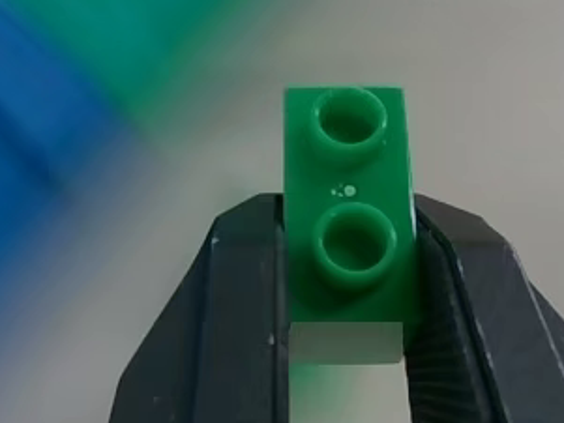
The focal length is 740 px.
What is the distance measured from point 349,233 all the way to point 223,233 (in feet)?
0.048

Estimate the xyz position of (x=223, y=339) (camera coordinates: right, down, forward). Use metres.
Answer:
(-0.005, 0.011, 0.066)

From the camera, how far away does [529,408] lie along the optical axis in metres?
0.061

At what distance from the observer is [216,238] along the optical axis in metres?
0.079

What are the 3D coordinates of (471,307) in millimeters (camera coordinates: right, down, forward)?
(18, 9, 69)

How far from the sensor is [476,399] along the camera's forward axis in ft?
0.206

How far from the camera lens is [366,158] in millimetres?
88

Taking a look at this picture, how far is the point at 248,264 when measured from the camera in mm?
74

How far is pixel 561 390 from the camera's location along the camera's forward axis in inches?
2.47

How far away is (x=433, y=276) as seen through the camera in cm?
7.9

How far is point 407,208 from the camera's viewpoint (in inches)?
3.40

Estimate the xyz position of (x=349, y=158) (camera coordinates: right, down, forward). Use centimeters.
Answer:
(0.8, -0.6, 8.7)

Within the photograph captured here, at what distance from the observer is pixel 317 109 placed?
0.089m
